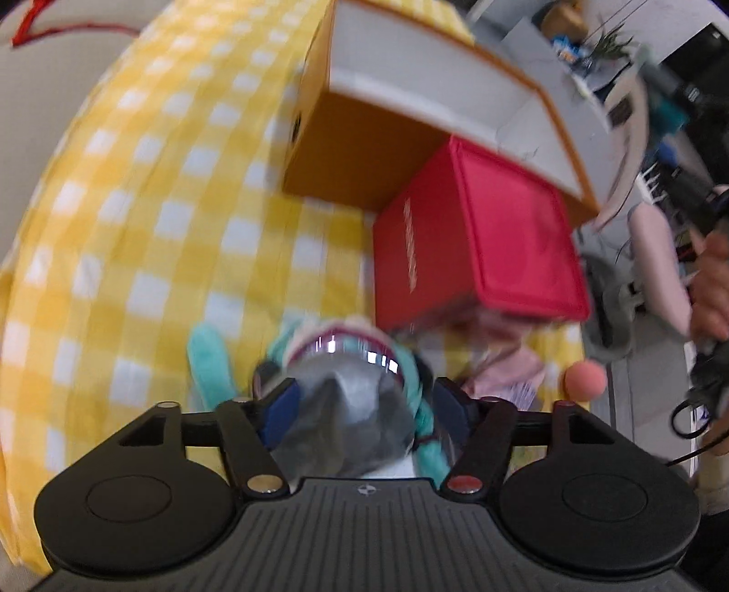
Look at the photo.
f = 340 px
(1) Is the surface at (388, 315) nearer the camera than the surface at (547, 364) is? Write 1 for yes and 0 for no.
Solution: 1
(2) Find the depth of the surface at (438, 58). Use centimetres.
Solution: About 31.6 centimetres
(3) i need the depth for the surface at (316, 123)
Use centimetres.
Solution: About 18.9 centimetres
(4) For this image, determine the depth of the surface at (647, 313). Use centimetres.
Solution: About 103.3 centimetres
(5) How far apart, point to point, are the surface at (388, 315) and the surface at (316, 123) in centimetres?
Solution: About 14.0 centimetres
